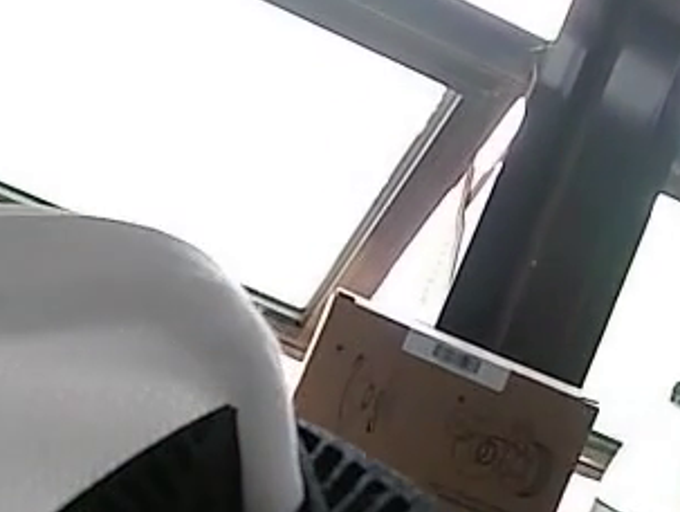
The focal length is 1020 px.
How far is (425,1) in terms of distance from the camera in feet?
2.431

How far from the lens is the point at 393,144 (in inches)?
34.18

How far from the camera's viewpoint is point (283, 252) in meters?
0.988

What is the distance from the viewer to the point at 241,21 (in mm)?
800

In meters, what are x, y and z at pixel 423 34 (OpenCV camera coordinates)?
(0.060, -0.160, 0.743)

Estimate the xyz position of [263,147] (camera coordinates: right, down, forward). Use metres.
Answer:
(-0.067, -0.096, 0.893)

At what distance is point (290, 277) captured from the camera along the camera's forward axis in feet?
3.317

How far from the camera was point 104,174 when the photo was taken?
37.40 inches

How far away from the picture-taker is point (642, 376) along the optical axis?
93.2 cm

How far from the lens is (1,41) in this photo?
2.789 feet

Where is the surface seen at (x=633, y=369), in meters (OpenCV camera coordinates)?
(0.264, 0.102, 0.928)

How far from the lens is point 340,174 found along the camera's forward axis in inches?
35.59
